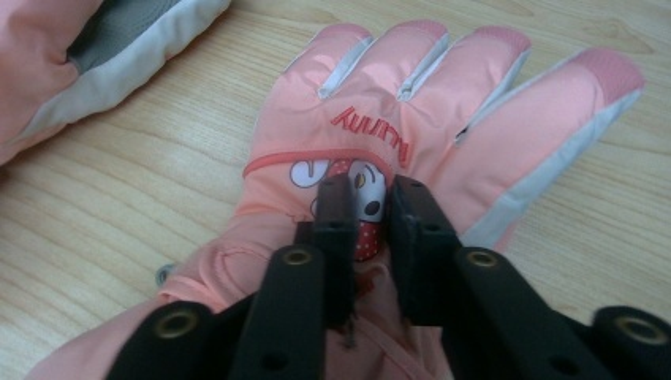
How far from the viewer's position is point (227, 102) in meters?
0.150

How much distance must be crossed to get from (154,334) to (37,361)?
0.288ft

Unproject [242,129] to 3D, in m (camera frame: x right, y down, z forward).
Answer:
(-0.039, -0.026, 0.145)

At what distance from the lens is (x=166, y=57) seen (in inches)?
5.92

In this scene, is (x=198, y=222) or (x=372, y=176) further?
(x=198, y=222)

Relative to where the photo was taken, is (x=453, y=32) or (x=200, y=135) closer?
(x=200, y=135)

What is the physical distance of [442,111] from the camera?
12.3 centimetres

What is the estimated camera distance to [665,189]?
0.154 m

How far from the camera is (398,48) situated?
138mm

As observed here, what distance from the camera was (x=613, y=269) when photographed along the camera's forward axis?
13.6 centimetres

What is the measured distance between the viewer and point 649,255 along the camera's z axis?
5.52 inches

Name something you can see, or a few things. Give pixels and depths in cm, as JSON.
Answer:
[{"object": "pink glove", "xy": [412, 102], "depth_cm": 12.6}]

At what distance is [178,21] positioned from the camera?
0.464 ft

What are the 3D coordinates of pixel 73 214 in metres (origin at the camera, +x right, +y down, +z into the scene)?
(-0.095, 0.009, 0.125)

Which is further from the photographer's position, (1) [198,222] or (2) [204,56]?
(2) [204,56]

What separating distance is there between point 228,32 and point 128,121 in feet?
0.209

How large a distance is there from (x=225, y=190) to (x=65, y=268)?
5.9 cm
